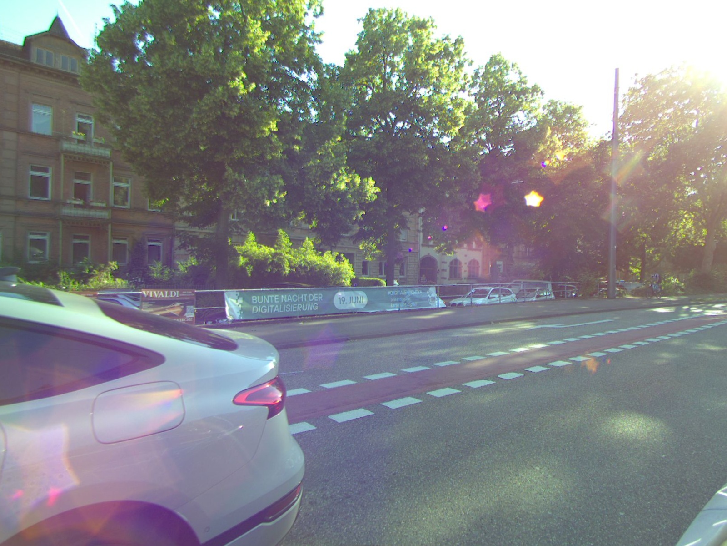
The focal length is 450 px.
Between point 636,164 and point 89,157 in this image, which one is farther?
point 636,164

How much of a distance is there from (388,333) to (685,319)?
10369 mm

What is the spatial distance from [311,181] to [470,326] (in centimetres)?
803

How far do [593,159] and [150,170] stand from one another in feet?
105

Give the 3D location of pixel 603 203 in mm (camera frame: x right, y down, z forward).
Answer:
(19781, -5517, 36716)

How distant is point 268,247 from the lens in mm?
30060

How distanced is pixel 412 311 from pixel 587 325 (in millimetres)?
5257

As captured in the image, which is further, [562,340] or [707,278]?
[707,278]

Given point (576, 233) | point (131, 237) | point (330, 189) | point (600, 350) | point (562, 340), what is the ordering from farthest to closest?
1. point (576, 233)
2. point (131, 237)
3. point (330, 189)
4. point (562, 340)
5. point (600, 350)

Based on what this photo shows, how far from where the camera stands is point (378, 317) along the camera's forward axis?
1321cm

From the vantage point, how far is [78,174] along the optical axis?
103ft

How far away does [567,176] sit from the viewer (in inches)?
1269

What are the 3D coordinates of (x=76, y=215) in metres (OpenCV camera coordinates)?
(-17.36, -3.32, 27.54)

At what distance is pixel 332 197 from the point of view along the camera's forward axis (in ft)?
56.1

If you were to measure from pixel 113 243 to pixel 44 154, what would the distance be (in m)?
6.10

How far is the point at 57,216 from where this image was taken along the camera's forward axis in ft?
83.6

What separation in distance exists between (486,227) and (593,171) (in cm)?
915

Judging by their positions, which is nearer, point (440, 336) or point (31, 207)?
point (440, 336)

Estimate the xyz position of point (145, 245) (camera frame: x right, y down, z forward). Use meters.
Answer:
(-14.37, -1.73, 30.00)

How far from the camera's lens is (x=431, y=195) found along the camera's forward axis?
1020 inches

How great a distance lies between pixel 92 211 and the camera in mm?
26813

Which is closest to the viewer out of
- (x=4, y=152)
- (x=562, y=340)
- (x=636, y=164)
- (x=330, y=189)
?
(x=562, y=340)

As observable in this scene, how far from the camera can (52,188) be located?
26.6 m
